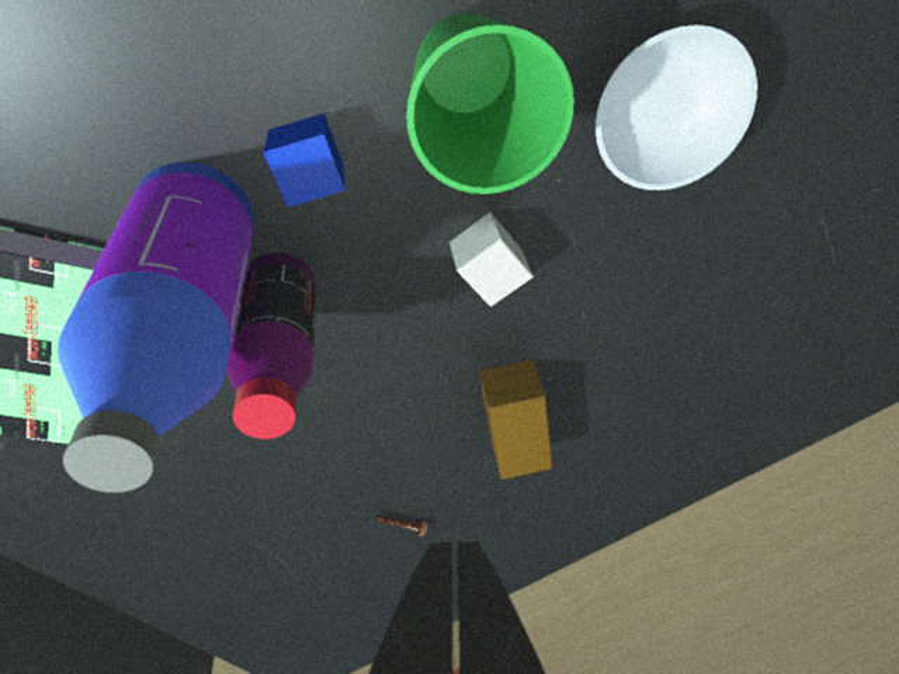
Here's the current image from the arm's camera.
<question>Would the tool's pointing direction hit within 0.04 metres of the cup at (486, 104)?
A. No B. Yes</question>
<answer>A</answer>
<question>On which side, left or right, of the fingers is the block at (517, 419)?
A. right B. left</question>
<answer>A</answer>
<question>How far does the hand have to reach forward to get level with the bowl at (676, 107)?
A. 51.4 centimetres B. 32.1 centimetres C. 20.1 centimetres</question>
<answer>B</answer>
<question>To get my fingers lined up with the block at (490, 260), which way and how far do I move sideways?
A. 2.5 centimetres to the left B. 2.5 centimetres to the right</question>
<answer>B</answer>
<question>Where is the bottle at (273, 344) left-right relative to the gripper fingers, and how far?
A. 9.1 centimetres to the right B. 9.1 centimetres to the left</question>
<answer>B</answer>
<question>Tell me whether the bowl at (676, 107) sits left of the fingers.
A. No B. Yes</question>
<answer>A</answer>
